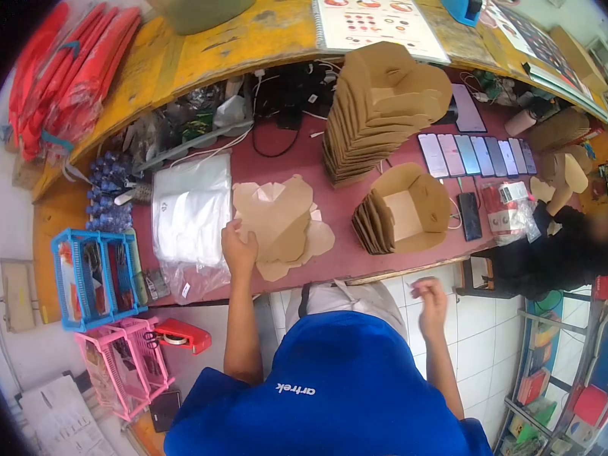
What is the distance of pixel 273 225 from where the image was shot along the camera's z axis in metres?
0.67

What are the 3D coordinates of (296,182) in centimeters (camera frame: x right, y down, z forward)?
(-2.3, -13.3, 67.9)

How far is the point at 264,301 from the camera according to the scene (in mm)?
1315

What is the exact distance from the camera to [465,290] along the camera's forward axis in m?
1.19

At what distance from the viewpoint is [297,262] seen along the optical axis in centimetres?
67.4

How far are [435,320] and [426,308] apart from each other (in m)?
0.03

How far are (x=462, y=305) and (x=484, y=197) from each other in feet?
3.54

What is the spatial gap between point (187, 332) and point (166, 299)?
0.14 metres

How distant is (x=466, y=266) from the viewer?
1.15 meters

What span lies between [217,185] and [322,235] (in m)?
0.36

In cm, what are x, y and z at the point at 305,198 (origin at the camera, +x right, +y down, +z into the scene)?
(0.3, -8.7, 67.4)

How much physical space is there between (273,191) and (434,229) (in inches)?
18.37

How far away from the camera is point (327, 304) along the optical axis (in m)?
0.47

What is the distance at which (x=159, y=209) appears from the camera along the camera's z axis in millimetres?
692

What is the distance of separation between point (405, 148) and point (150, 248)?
0.96 meters

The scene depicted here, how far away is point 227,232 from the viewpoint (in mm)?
528

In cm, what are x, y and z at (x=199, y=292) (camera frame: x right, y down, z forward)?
(-34.8, 20.6, 69.3)

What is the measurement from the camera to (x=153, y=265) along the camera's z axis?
0.71 metres
